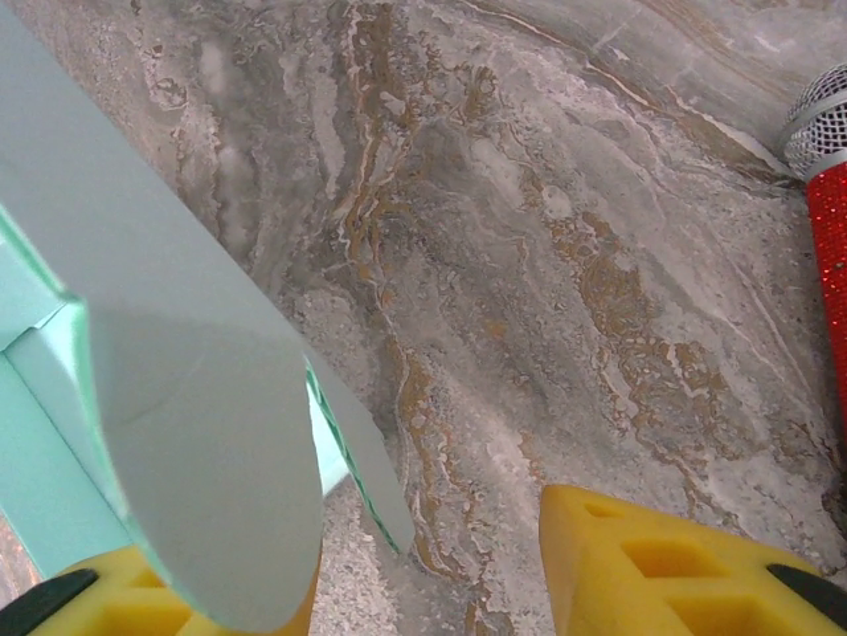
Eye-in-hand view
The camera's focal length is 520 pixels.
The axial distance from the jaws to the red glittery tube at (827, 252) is 11.9 centimetres.
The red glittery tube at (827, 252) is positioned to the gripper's right.
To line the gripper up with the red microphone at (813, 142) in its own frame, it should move 15.2 centimetres right and 4.9 centimetres up.
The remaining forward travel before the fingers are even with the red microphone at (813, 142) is 14.2 centimetres.
